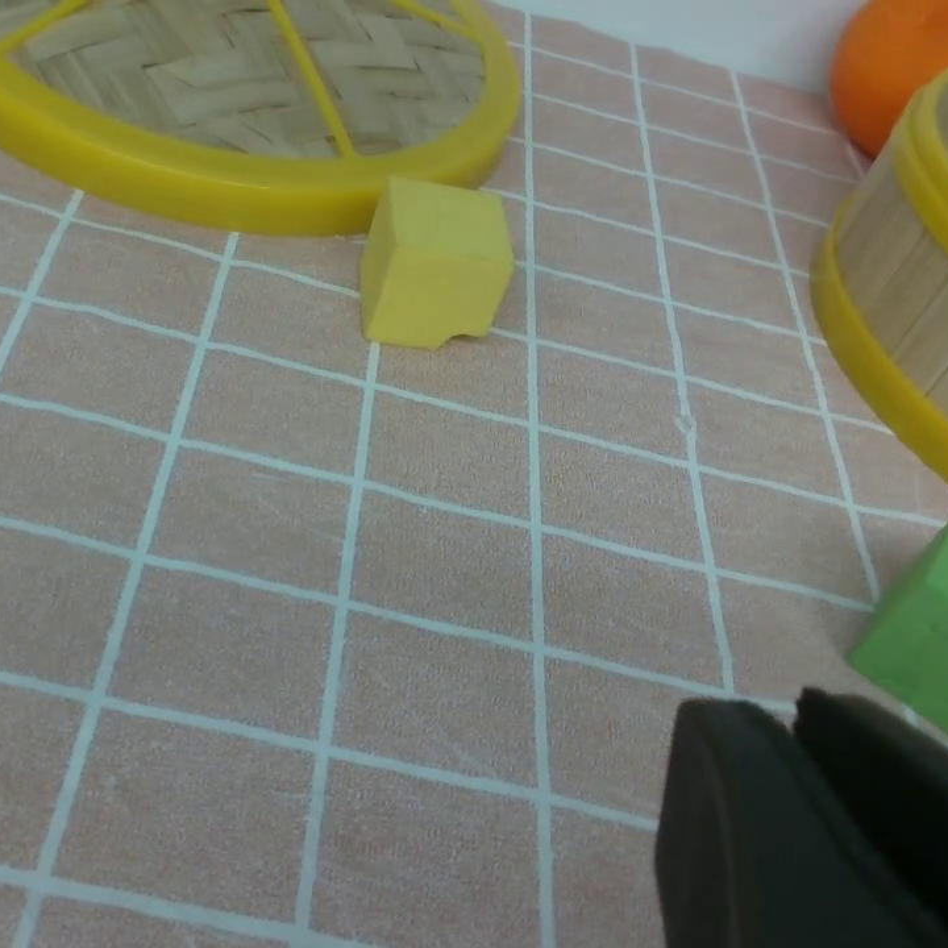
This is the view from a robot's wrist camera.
[request] Because of the woven lid, which side of the frame is the risky lane, left or right?
A: left
B: right
[reply] A
[request] Is it wrong to say the yellow cube at (437, 252) isn't to the left of the woven lid?
A: yes
B: no
[reply] B
